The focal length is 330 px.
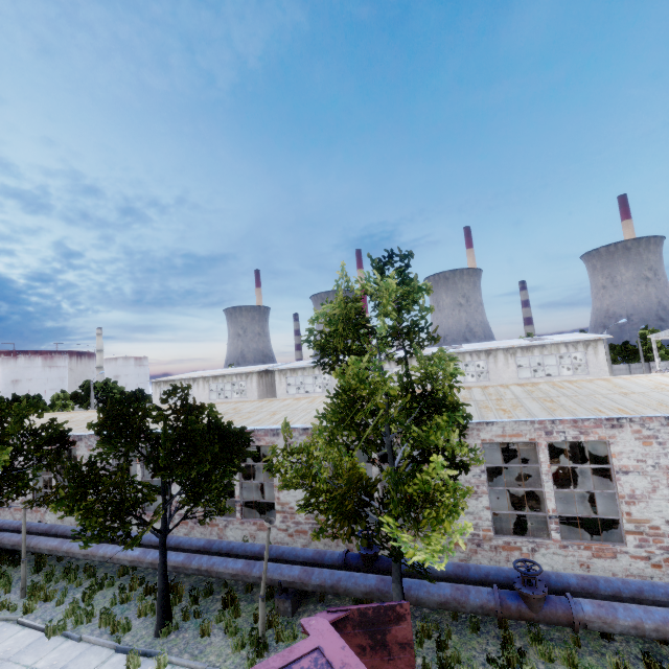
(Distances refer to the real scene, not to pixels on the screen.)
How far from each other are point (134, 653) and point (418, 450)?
9.08 metres

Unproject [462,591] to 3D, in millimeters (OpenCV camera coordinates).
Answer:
(3308, 6629, 8641)

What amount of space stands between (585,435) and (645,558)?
147 inches

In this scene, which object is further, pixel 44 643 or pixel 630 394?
pixel 630 394

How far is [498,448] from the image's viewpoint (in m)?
21.3

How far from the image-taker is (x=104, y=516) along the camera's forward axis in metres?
8.70

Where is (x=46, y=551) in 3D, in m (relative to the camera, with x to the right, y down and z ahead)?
(-11.68, 8.80, 13.57)

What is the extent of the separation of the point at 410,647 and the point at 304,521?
8.56m

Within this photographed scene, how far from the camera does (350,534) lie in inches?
294

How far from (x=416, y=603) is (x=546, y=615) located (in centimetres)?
302

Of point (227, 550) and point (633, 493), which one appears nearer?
point (633, 493)

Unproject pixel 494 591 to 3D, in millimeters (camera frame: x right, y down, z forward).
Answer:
(4029, 6443, 8398)

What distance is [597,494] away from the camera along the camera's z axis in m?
16.2

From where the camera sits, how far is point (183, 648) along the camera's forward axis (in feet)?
30.1

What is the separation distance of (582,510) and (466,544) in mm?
4154

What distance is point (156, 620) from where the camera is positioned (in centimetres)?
980

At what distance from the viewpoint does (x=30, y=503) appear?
30.3 ft

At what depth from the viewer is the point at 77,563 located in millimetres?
14258

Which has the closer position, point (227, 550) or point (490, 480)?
point (227, 550)

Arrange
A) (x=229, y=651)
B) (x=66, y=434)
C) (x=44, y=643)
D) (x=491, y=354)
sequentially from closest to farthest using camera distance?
(x=229, y=651) → (x=44, y=643) → (x=66, y=434) → (x=491, y=354)

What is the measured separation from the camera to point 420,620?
9.44m

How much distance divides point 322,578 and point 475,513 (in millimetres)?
5571

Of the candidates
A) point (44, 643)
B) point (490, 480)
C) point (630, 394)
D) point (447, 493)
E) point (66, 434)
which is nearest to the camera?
point (447, 493)
